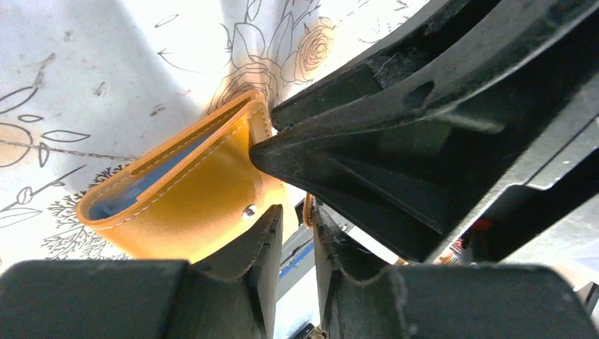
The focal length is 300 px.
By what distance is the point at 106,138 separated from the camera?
0.303ft

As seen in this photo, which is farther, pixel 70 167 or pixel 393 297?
pixel 70 167

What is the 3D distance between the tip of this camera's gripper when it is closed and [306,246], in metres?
0.15

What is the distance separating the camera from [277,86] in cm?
13.5

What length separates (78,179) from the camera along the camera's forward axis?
93mm

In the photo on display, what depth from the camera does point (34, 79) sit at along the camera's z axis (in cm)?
7.2

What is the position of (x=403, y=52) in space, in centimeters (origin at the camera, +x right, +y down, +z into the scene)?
(3.5, -4.1, 10.2)

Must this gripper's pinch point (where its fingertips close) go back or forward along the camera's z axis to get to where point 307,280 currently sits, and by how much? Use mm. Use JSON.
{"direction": "forward", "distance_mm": 227}

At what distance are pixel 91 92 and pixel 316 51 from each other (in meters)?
0.09

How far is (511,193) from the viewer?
8.4cm

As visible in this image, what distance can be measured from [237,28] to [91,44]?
1.77 inches

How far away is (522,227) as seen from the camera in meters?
0.08

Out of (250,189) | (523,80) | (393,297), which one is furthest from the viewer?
(250,189)

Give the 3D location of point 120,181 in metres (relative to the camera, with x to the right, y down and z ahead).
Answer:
(-0.061, 0.003, 0.102)

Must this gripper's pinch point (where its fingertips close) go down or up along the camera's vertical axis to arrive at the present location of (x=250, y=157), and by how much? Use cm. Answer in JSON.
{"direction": "up", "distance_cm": 2.5}

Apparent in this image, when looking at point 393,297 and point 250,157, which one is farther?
point 250,157

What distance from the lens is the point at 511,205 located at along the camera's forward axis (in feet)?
0.28

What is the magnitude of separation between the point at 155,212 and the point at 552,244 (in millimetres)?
116

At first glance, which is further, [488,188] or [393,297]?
[488,188]

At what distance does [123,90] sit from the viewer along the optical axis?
0.09m

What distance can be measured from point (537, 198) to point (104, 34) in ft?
0.40

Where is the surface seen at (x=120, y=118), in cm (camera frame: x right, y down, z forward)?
(-5.5, -1.7, 9.2)

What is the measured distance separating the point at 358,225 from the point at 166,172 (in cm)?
7.3

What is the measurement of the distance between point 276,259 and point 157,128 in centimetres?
6.2

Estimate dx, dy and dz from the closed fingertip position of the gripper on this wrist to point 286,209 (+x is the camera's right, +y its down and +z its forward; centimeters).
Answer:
(-0.6, 0.2, 2.4)

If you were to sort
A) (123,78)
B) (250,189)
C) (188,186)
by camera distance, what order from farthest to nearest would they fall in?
(250,189) → (188,186) → (123,78)

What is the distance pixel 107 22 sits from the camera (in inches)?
2.97
